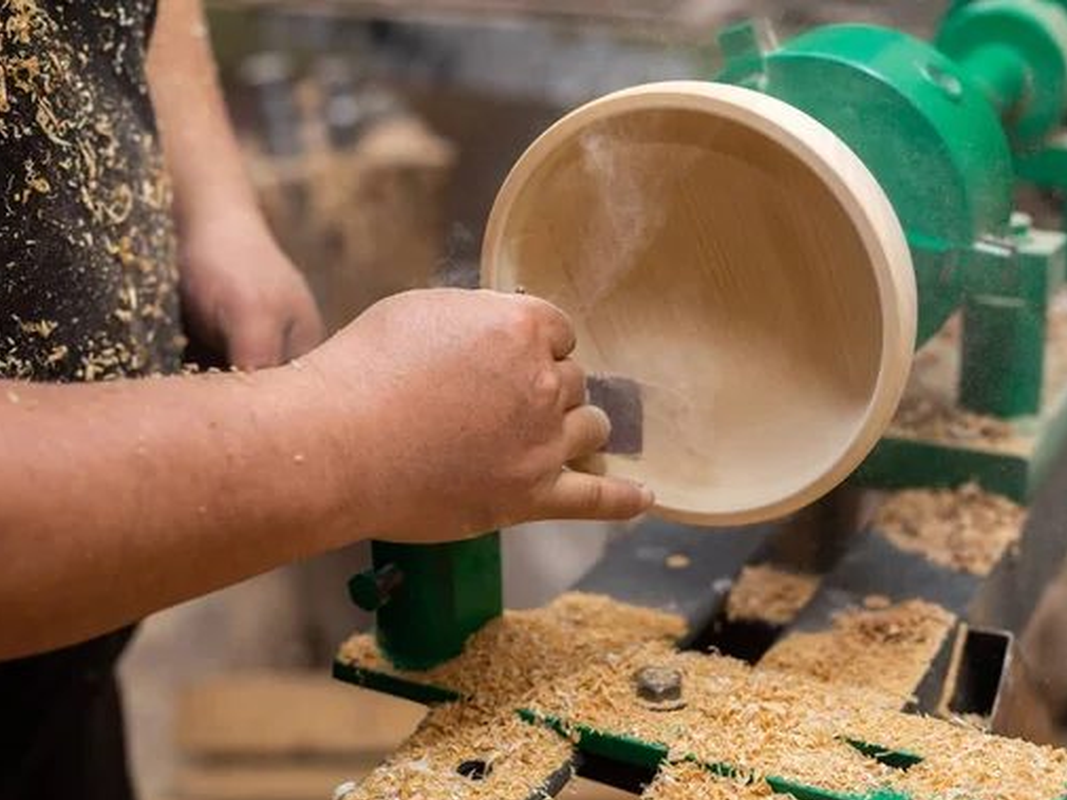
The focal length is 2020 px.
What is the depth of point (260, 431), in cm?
89.2
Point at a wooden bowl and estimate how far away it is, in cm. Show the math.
Position in the image: (719, 290)
Endpoints: (588, 104), (846, 475)
Size in pixels = sqrt((846 - 588)^2 + (475 - 104)^2) = 452 px
Physical size ≈ 23.0 cm
Depth = focal length * physical size / size in pixels = 2020 * 23.0 / 452 = 102.8 cm
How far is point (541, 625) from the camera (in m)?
1.077
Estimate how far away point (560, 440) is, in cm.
97.7
